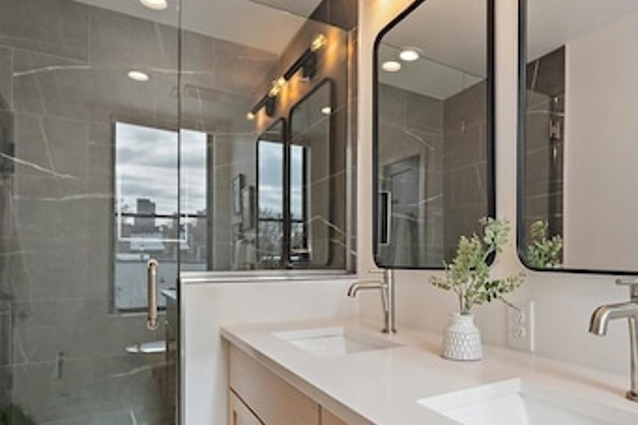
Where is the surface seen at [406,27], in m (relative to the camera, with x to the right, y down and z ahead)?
(0.35, -0.68, 1.67)

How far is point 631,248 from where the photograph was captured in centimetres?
80

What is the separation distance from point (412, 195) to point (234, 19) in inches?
56.2

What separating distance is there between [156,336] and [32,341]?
63 cm

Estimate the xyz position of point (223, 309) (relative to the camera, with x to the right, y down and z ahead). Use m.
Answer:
(-0.33, 0.36, 1.61)

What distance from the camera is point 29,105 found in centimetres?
226

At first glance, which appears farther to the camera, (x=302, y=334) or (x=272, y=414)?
(x=302, y=334)

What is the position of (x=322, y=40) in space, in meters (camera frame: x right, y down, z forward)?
(0.05, -0.84, 2.29)

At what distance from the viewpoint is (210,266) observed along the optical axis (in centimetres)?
221

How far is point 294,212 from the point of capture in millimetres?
2310

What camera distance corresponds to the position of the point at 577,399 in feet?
2.23

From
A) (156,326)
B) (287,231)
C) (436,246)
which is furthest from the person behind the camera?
(287,231)

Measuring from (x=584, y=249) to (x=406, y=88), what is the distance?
3.18 ft

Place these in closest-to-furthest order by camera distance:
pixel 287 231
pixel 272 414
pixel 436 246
pixel 272 414
pixel 436 246
pixel 287 231

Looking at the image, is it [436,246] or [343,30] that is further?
[343,30]

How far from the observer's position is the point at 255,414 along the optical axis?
1.21m

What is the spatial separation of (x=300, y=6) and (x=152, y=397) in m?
2.03

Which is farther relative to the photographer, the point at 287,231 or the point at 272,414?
the point at 287,231

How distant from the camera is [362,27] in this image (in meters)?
2.01

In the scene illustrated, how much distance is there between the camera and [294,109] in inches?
94.9

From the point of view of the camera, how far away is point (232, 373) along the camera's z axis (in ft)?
4.89

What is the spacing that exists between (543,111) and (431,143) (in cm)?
47

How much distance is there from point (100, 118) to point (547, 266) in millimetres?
2160
